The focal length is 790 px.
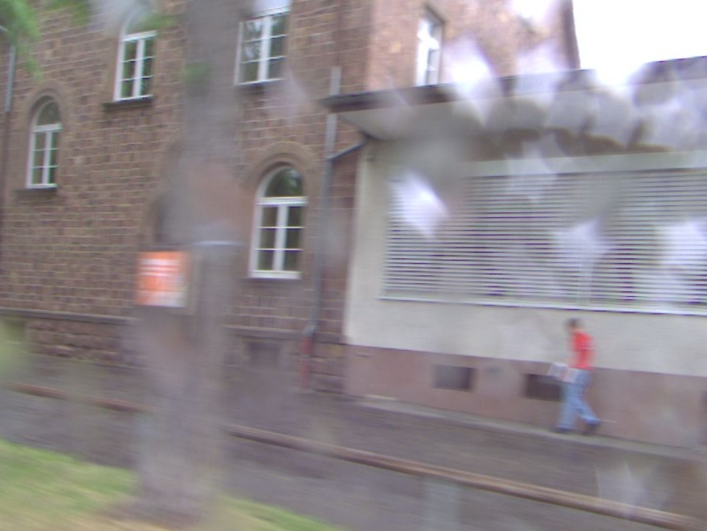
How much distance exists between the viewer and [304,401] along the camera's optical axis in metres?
13.3

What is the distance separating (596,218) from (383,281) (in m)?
3.96

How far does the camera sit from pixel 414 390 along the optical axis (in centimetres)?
1394

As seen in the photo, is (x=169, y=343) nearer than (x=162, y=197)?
Yes

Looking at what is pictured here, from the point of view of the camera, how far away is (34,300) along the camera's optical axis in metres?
20.0

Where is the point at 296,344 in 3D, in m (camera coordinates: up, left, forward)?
(-1.48, 1.08, 15.30)

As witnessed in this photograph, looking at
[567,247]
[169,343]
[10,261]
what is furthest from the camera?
[10,261]

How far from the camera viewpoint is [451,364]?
536 inches

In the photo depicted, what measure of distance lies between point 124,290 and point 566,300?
10282 mm

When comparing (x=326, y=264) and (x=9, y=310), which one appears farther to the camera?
(x=9, y=310)

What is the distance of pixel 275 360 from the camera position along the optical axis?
51.9ft

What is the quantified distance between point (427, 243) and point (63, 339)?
32.4 ft

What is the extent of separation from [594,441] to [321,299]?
19.3 ft

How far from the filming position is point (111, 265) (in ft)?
61.3

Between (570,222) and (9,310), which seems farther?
(9,310)

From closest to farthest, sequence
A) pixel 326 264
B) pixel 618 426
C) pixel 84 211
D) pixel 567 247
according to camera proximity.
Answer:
pixel 618 426
pixel 567 247
pixel 326 264
pixel 84 211

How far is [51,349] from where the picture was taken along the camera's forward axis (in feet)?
63.3

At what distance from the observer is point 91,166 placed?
19.5 meters

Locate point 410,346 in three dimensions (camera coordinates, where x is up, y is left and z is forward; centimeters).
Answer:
(-140, -101, 1411)

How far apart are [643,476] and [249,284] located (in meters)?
9.35

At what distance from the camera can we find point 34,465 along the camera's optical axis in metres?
6.30

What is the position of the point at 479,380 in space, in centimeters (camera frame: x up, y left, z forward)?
(-189, -214, 1331)

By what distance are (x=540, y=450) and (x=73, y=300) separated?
13059mm
